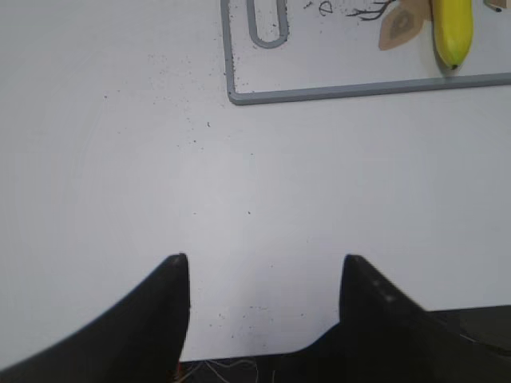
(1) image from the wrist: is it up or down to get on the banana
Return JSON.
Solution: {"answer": "up"}
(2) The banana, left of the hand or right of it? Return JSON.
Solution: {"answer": "right"}
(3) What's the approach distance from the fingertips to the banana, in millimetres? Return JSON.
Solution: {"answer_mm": 296}
